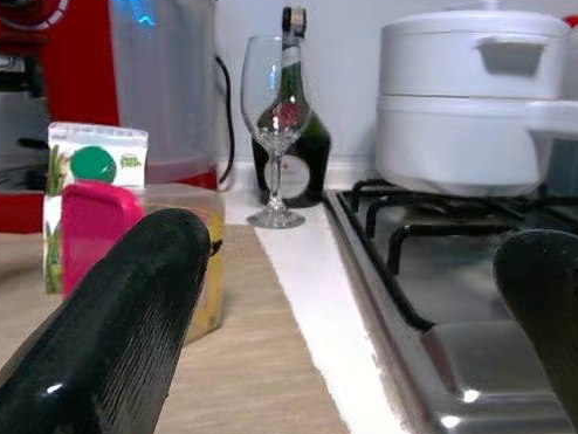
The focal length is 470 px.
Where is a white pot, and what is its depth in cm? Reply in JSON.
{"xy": [476, 49], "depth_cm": 42.2}
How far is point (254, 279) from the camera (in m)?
0.359
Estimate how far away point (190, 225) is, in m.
0.092
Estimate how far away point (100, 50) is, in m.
0.431
